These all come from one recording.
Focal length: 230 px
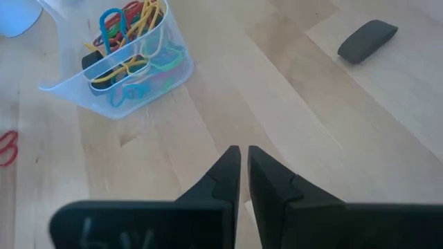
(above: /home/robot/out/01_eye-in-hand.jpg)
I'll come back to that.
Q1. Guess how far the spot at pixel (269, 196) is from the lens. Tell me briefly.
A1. The spot at pixel (269, 196) sits 75 millimetres from the camera.

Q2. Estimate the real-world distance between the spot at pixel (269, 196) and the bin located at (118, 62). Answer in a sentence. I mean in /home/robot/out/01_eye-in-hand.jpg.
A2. A straight line from the spot at pixel (269, 196) to the bin located at (118, 62) would be 177 millimetres long.

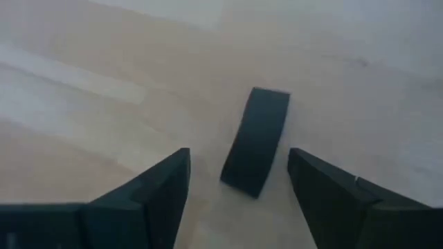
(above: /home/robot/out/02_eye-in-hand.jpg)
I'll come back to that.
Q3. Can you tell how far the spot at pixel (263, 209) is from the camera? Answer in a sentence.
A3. The scene depth at the spot at pixel (263, 209) is 104 millimetres.

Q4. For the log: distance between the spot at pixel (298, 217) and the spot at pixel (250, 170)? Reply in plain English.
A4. Straight-line distance, the spot at pixel (298, 217) to the spot at pixel (250, 170): 30 millimetres.

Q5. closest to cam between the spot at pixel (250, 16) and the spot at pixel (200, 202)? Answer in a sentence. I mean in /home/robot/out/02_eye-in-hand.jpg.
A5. Of the spot at pixel (250, 16) and the spot at pixel (200, 202), the camera is closer to the spot at pixel (200, 202).

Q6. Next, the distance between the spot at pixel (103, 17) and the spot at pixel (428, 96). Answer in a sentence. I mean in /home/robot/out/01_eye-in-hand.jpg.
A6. Taking depth into account, the spot at pixel (103, 17) and the spot at pixel (428, 96) are 350 millimetres apart.

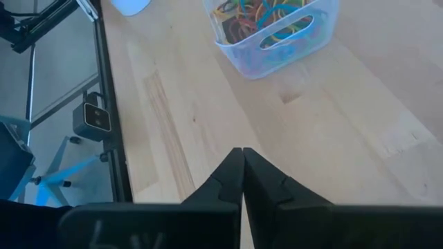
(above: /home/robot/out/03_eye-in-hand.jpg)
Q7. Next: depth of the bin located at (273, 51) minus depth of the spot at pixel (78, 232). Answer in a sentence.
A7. The additional distance from the camera to the bin located at (273, 51), beyond the spot at pixel (78, 232), is 219 millimetres.

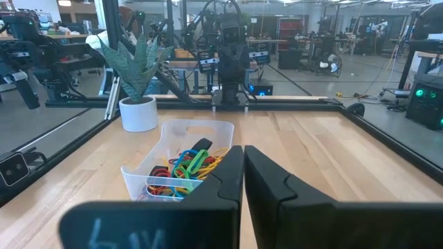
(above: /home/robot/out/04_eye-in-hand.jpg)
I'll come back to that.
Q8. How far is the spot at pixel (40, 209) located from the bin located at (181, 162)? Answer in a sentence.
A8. The spot at pixel (40, 209) and the bin located at (181, 162) are 214 millimetres apart.

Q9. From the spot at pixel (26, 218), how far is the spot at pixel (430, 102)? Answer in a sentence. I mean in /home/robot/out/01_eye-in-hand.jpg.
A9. The direct distance between the spot at pixel (26, 218) and the spot at pixel (430, 102) works out to 400 millimetres.

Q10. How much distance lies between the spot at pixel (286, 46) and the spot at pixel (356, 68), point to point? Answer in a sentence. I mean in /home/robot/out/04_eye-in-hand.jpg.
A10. The real-world distance between the spot at pixel (286, 46) and the spot at pixel (356, 68) is approximately 1302 millimetres.

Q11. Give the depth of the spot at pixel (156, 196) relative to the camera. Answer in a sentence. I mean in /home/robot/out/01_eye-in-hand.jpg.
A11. The range from the camera to the spot at pixel (156, 196) is 208 millimetres.

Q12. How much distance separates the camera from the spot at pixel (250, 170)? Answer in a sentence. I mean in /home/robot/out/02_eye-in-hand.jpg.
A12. From the lens, the spot at pixel (250, 170) is about 110 millimetres away.

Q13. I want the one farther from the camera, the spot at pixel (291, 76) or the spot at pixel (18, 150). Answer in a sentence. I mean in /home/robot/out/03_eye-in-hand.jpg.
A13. Checking the spot at pixel (291, 76) against the spot at pixel (18, 150), the farther from the camera turns out to be the spot at pixel (18, 150).

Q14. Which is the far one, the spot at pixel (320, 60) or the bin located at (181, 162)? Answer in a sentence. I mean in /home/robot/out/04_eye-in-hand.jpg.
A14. Between the spot at pixel (320, 60) and the bin located at (181, 162), the object deeper in the scene is the spot at pixel (320, 60).

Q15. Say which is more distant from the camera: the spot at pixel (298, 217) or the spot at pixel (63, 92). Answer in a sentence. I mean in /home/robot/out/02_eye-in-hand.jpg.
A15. For the spot at pixel (298, 217) versus the spot at pixel (63, 92), the deeper object is the spot at pixel (63, 92).

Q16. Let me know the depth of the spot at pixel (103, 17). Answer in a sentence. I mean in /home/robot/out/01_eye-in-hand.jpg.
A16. The camera is separated from the spot at pixel (103, 17) by 281 millimetres.

